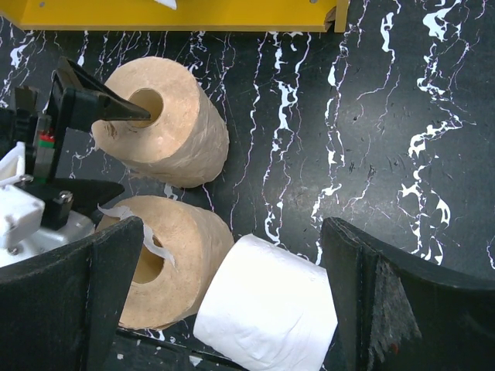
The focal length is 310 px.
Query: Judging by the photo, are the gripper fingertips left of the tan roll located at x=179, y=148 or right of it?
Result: right
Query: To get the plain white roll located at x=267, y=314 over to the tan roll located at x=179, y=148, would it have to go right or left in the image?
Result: left
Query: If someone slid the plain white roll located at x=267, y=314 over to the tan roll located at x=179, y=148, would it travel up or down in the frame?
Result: up
